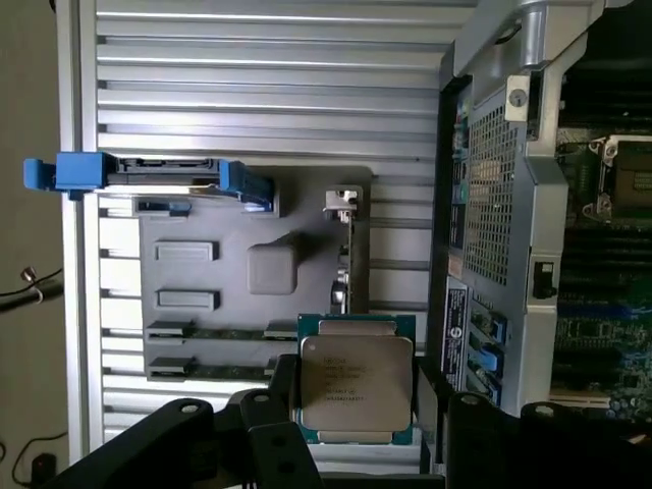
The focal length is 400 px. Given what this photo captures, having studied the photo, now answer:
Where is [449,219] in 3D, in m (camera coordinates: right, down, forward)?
(0.110, -0.026, 0.355)

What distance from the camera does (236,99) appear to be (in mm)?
369

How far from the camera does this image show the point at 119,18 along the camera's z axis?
36.6cm

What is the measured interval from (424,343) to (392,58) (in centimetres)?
26.2

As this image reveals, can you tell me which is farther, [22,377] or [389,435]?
[22,377]

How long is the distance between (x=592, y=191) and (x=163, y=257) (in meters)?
0.387

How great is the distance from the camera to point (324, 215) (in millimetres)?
365

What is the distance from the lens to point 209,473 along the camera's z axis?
95 mm

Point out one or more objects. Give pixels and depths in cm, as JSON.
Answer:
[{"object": "socket", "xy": [621, 183], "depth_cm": 34.4}, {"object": "holder", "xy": [256, 266], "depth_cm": 23.6}, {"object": "cpu", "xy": [355, 379], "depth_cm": 13.9}]

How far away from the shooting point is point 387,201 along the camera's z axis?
1.224 ft

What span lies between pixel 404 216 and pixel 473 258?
9.3 centimetres

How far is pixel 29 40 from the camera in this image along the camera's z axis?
3.985 feet

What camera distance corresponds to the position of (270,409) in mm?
100

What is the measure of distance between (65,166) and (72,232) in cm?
19.6

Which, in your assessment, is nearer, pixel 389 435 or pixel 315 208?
pixel 389 435

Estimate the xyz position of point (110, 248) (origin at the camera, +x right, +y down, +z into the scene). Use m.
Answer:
(-0.208, -0.001, 0.385)

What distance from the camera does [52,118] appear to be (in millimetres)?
1227

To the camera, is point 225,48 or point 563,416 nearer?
point 563,416
